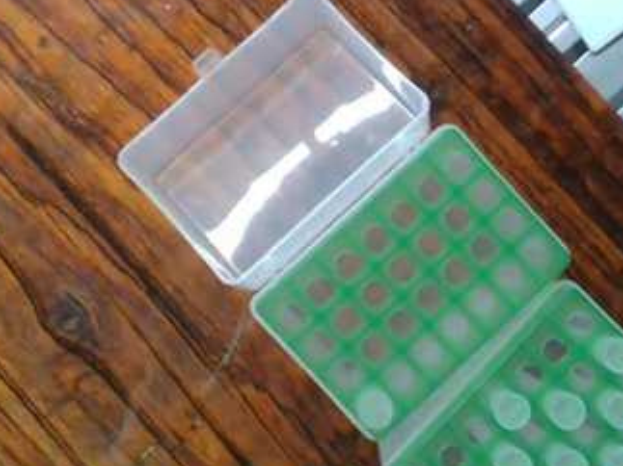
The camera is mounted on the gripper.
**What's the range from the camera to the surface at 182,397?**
51.7cm from the camera.

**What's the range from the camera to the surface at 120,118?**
51.8cm from the camera.

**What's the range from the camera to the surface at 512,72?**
51.9cm from the camera.

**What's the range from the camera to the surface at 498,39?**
51.9cm from the camera.

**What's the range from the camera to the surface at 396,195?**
38.4cm from the camera.

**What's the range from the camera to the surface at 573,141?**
51.8cm from the camera.

